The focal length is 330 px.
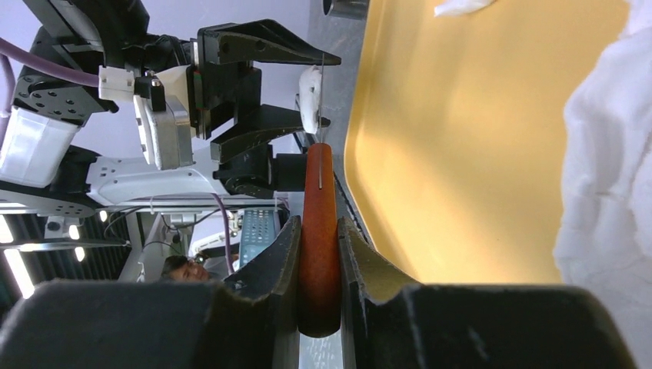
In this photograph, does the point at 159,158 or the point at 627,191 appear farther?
the point at 159,158

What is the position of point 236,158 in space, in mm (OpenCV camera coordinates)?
(-128, -39, 482)

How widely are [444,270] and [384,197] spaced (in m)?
0.10

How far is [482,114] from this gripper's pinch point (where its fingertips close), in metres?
0.10

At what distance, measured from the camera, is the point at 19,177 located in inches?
16.35

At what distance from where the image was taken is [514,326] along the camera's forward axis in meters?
0.03

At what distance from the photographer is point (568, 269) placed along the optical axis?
105 mm

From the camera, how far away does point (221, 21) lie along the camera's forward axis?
680 mm

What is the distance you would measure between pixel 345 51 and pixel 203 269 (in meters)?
1.61

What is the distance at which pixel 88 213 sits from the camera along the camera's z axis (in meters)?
0.49

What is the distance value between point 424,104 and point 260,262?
166mm

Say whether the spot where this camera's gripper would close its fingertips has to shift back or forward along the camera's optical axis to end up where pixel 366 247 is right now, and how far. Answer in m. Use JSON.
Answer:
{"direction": "back", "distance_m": 0.045}

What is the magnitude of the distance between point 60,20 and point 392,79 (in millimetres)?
259

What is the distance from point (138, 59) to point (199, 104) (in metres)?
0.08

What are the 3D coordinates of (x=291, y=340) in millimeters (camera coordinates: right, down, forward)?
(-8, 36, 76)

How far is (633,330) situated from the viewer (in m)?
0.09

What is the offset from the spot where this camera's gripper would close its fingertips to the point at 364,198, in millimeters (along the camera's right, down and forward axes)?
(39, -5, 162)

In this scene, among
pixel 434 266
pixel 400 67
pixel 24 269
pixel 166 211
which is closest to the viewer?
pixel 434 266

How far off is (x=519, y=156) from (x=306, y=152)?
1.582 feet

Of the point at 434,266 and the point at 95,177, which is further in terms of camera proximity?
the point at 95,177

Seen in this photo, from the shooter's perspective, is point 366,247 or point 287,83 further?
point 287,83

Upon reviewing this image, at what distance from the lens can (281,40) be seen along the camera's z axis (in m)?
0.29

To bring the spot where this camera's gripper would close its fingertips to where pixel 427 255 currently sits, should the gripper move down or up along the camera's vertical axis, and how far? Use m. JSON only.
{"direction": "down", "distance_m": 0.028}

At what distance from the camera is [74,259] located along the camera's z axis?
318.1 cm

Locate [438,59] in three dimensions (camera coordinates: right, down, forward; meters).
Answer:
(0.069, -0.076, 0.199)

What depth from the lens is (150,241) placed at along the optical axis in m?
0.86

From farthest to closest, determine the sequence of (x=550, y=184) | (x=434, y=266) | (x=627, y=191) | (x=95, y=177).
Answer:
1. (x=95, y=177)
2. (x=434, y=266)
3. (x=550, y=184)
4. (x=627, y=191)
